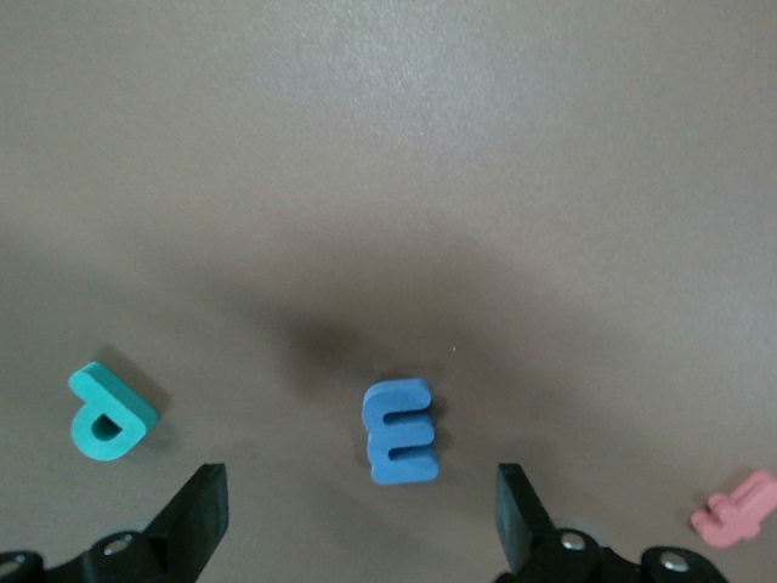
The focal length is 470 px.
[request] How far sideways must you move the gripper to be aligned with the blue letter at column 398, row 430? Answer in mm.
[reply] right by 13 millimeters
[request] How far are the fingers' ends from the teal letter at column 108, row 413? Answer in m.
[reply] 0.091 meters
